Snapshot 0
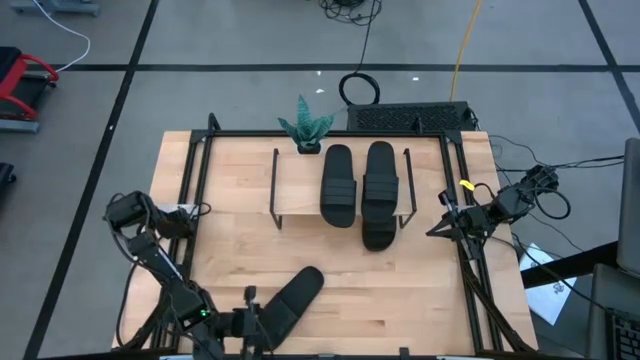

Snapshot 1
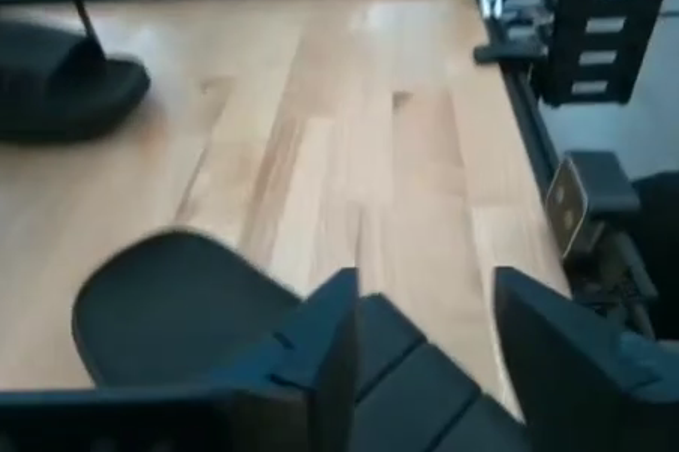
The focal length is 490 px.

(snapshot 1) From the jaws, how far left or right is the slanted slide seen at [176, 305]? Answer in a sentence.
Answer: The arm's lateral step to align the jaws with the slanted slide seen at [176, 305] is 10.6 centimeters to the left.
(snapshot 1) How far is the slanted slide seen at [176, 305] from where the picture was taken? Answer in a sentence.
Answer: Along the camera's viewing axis, the slanted slide seen at [176, 305] is 22.4 centimeters out.
